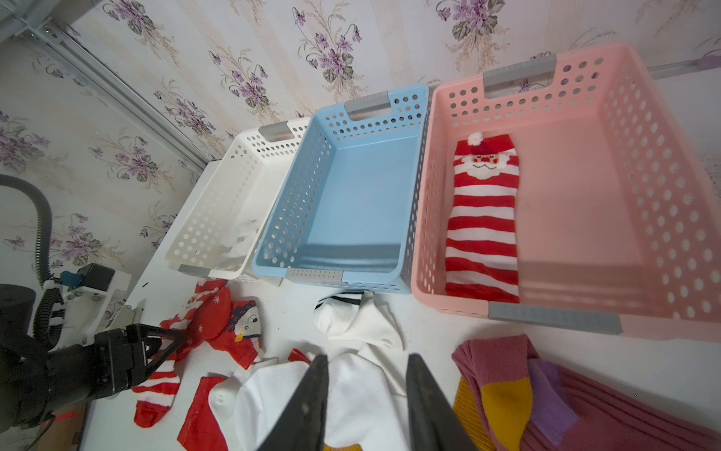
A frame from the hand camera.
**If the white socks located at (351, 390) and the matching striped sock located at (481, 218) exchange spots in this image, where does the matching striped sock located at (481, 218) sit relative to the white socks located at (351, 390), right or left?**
Left

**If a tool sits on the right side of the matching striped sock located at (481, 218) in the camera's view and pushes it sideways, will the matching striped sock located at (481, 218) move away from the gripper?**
No

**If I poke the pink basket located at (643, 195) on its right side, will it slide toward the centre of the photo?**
Yes

